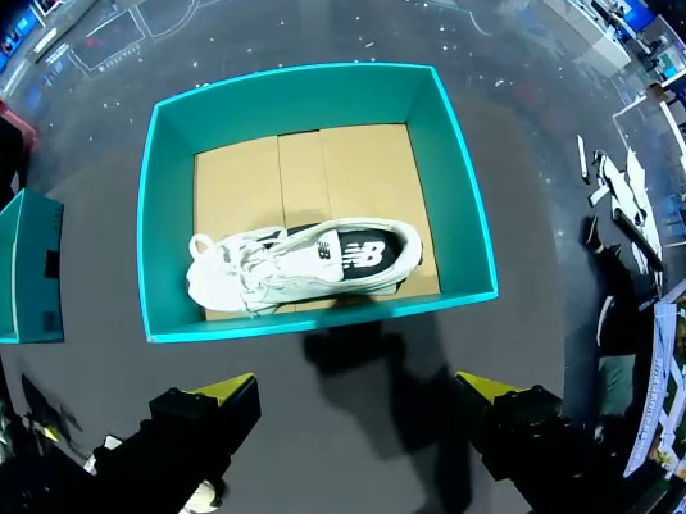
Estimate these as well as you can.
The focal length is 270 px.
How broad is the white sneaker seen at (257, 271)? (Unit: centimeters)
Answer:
approx. 7.3 centimeters
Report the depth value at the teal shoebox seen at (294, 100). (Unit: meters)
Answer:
approx. 0.303 meters
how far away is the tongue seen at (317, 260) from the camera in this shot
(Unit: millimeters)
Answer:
approx. 271 millimeters
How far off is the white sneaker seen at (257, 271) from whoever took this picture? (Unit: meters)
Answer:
approx. 0.277 meters
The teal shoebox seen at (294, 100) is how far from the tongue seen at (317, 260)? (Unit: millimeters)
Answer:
approx. 230 millimeters
